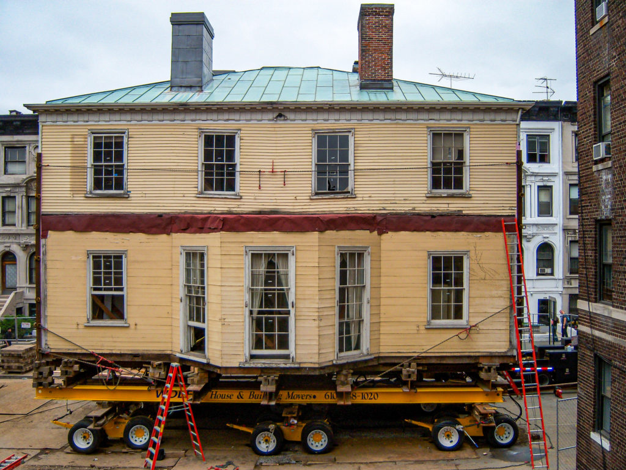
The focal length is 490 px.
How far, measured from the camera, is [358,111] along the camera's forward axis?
13.7 m

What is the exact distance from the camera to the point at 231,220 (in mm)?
12523

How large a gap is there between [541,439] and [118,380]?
11.8m

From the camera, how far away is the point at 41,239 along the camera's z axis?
13789 mm

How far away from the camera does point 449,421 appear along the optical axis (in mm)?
13000

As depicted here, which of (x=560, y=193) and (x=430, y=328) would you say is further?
(x=560, y=193)

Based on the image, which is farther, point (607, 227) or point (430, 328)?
point (430, 328)

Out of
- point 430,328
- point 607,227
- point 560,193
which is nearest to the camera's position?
point 607,227

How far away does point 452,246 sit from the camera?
13.5 meters

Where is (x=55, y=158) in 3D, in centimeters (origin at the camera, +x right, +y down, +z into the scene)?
(-746, -222, 1415)

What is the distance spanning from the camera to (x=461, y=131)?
13883mm

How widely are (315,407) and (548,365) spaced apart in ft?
32.3

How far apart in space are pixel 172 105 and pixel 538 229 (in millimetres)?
23408

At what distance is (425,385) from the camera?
13.3 metres

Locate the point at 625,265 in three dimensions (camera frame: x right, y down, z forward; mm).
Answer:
(6464, 626, 10109)

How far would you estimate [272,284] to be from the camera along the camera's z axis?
41.5 ft

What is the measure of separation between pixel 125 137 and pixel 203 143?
89.7 inches

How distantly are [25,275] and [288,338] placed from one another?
23555 mm

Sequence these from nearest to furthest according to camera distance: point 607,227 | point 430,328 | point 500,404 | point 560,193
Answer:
point 607,227 < point 430,328 < point 500,404 < point 560,193

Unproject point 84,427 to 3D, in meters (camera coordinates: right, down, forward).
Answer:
(-6.08, 5.11, 12.99)

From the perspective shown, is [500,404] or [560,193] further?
[560,193]

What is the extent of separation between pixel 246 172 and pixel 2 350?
14.2m

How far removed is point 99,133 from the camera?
46.3ft
